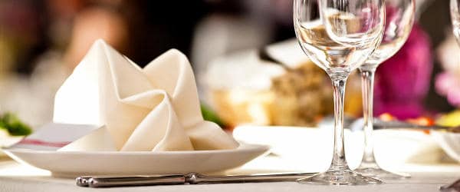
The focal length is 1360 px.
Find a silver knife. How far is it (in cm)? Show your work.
Pixel: (182, 180)
Edges: (77, 182), (313, 173)
Apparent span = √((313 − 77)² + (182 − 173)²) = 236 px
True span ≈ 18.5 cm
Distance from the camera = focal length × true span ÷ apparent span = 1360 × 18.5 ÷ 236 = 106.6 cm
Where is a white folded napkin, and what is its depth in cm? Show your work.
Pixel: (136, 104)
Edges: (61, 87), (238, 144)
Apparent span = √((238 − 61)² + (144 − 87)²) = 186 px
True span ≈ 16.4 cm
Distance from the camera = focal length × true span ÷ apparent span = 1360 × 16.4 ÷ 186 = 119.9 cm
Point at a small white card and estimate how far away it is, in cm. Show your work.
Pixel: (54, 137)
Edges: (9, 147), (98, 127)
Apparent span = √((98 − 9)² + (147 − 127)²) = 91 px
True span ≈ 8.0 cm
Distance from the camera = focal length × true span ÷ apparent span = 1360 × 8.0 ÷ 91 = 119.6 cm
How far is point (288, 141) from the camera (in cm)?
135.7
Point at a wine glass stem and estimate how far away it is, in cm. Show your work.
Pixel: (368, 114)
Edges: (367, 67), (369, 165)
Apparent span = √((369 − 367)² + (165 − 67)²) = 98 px
True span ≈ 9.2 cm
Distance from the camera = focal length × true span ÷ apparent span = 1360 × 9.2 ÷ 98 = 127.7 cm
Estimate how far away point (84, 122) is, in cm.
119.7
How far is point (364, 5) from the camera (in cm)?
112.8
